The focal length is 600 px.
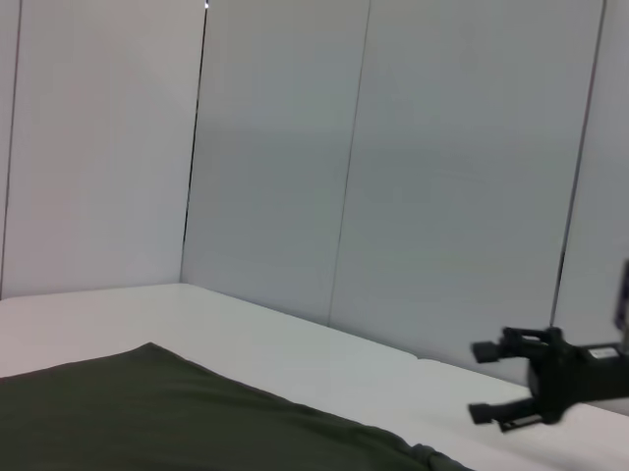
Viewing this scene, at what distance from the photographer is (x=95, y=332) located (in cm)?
89.8

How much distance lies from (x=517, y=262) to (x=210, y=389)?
1.602 ft

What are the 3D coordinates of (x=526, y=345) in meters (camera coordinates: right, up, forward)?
(0.213, -0.104, 0.589)

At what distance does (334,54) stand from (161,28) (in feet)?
1.142

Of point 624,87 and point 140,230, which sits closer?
point 624,87

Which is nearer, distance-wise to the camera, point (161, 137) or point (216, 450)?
point (216, 450)

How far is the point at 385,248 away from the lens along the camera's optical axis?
103.1 cm

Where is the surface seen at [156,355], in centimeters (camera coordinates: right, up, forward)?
(-20.4, -15.7, 81.2)

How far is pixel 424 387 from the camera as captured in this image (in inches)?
32.90

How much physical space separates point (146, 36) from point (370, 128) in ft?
1.524

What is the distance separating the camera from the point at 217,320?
1049mm

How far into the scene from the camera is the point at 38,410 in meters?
0.613

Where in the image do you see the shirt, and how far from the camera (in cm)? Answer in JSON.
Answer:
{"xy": [177, 417], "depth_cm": 63.8}

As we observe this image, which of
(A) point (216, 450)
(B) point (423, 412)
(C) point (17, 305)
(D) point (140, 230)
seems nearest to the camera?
(A) point (216, 450)

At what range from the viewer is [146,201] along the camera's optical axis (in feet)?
3.954

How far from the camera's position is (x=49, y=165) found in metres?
1.035

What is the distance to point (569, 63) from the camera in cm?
85.0

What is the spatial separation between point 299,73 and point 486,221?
1.473 ft
